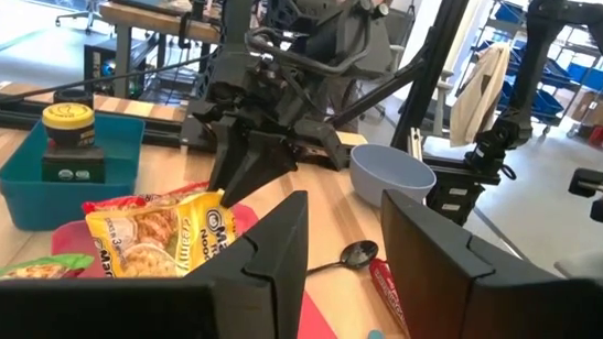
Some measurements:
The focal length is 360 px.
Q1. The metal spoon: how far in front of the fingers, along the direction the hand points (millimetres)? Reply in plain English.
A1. Around 294 mm forward.

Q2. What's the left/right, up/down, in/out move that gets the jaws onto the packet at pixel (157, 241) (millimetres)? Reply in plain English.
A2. The move is 149 mm to the left, 127 mm down and 162 mm forward.

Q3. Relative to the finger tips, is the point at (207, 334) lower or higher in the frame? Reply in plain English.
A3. The point at (207, 334) is lower in the frame.

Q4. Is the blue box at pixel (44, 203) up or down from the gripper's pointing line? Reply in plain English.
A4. For pointing at the blue box at pixel (44, 203), the required vertical shift in the tool frame is down.

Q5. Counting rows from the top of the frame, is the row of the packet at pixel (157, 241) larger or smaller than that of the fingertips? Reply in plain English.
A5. The row number is larger for the packet at pixel (157, 241).

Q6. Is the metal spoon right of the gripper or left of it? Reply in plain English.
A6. Hmm, right.

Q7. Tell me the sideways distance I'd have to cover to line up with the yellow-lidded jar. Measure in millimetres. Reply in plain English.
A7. 298 mm to the left to line up with the yellow-lidded jar.

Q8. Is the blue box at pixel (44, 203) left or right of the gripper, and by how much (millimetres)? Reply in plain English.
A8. 294 mm to the left, roughly.

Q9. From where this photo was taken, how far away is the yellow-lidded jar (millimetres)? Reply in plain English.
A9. About 408 mm from the camera.

